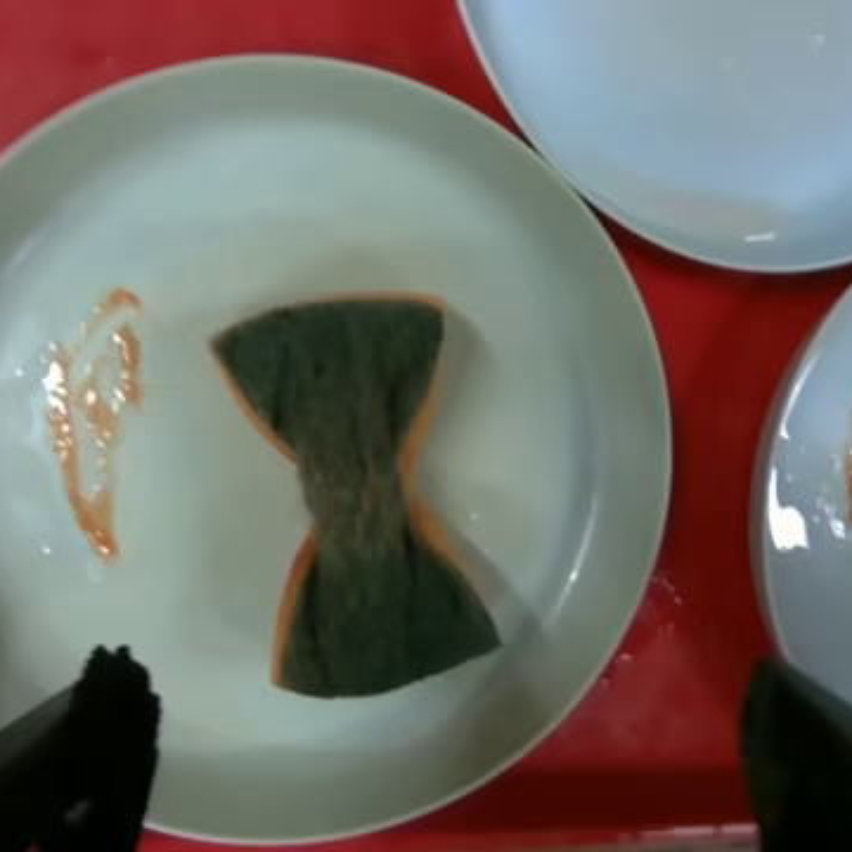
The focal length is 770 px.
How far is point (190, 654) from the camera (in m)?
0.195
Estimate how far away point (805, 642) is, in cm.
22.7
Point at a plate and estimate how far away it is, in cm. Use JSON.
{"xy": [249, 185], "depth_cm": 19.5}
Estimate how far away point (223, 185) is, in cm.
19.4
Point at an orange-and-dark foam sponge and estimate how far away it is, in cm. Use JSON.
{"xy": [330, 363], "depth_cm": 16.5}
